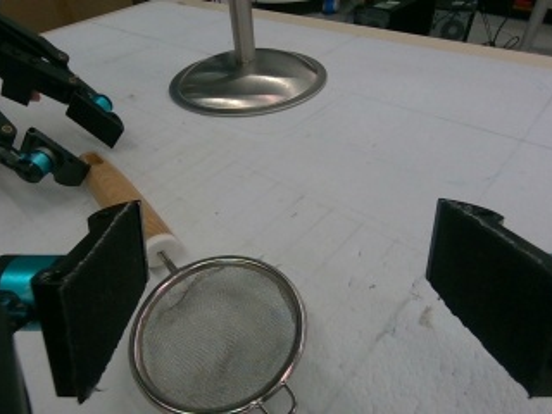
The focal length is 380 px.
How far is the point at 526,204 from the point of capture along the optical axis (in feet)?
0.681

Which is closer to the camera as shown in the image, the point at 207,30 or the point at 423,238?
the point at 423,238

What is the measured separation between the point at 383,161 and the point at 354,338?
0.420 feet

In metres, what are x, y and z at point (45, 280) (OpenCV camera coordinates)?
(-0.040, 0.013, 0.063)

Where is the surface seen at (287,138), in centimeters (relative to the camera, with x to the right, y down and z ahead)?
(0.8, -4.9, 27.1)

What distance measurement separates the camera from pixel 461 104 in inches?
11.63

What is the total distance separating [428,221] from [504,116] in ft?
0.441

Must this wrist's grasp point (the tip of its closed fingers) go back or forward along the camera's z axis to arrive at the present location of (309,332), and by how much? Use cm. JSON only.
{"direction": "forward", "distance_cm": 4.3}

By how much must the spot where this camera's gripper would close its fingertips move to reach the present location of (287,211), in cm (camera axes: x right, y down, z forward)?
(0.6, -0.4, 10.0)

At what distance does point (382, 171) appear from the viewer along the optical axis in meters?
0.236

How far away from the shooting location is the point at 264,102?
0.307 metres

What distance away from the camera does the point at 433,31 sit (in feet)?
5.288

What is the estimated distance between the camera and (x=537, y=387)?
70 millimetres

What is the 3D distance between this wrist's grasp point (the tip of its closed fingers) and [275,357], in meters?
0.063

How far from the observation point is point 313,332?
0.156 meters

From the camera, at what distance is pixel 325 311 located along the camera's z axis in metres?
0.163

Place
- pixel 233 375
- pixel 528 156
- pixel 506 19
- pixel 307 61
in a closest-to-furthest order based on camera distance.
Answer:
pixel 233 375 < pixel 528 156 < pixel 307 61 < pixel 506 19

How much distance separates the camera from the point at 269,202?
21.8 cm

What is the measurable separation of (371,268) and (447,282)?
0.083m

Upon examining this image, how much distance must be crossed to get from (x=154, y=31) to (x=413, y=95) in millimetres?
364

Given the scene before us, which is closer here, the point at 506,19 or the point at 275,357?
the point at 275,357

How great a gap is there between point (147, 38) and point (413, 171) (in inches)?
15.78

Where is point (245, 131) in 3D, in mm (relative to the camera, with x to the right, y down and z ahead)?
(-23, -56, 281)

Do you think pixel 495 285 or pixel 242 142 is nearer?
pixel 495 285

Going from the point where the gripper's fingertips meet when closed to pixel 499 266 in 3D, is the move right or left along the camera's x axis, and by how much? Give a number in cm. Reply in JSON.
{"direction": "right", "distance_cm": 4.5}

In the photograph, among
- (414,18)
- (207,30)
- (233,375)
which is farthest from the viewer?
(414,18)

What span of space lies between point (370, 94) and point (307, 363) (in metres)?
0.241
